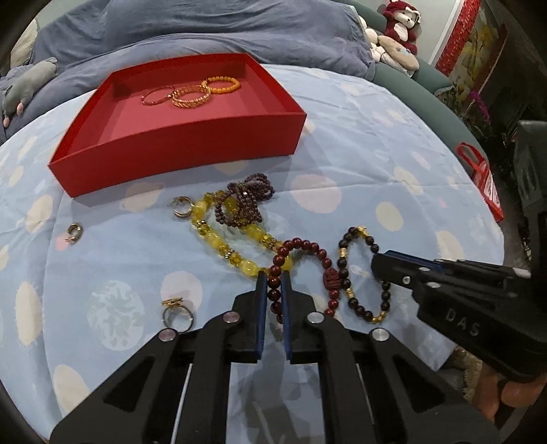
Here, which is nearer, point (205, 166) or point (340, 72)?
point (205, 166)

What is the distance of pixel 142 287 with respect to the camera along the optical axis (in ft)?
0.387

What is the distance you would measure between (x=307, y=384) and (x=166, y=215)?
0.521 ft

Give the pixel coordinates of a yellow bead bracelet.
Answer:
(218, 242)

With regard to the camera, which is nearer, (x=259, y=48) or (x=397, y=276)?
(x=397, y=276)

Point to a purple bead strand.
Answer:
(244, 202)

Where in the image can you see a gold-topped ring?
[178, 314]

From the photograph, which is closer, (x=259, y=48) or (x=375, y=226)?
(x=375, y=226)

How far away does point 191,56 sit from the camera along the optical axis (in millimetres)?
246

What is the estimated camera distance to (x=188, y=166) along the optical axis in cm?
17.4

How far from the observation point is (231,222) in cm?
15.1

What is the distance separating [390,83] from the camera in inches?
32.64

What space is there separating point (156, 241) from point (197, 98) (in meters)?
0.221

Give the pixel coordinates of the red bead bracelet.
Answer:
(304, 244)

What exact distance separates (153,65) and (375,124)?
38.8cm

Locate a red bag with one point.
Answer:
[485, 180]

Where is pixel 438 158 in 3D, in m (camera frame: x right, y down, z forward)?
(0.327, -0.126, 0.308)

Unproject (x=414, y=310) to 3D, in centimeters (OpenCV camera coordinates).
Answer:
(12.3, 7.7, 14.1)

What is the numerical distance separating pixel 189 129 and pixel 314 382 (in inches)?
7.88

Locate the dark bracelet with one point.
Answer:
(343,269)

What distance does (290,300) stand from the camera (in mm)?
91

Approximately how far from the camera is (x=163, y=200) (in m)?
0.155

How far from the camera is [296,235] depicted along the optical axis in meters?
0.161
